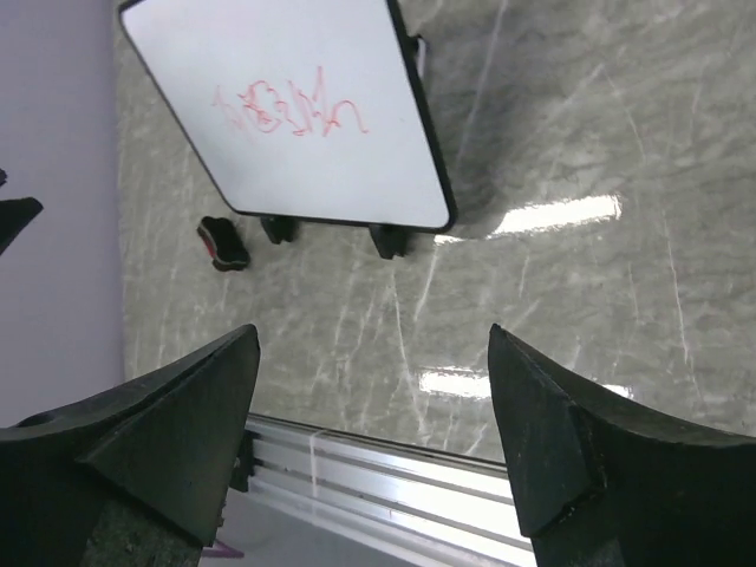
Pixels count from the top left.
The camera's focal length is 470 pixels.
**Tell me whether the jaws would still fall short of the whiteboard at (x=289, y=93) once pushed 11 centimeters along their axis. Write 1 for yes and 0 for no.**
1

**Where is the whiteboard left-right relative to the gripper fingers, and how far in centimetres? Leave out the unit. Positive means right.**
-6.8

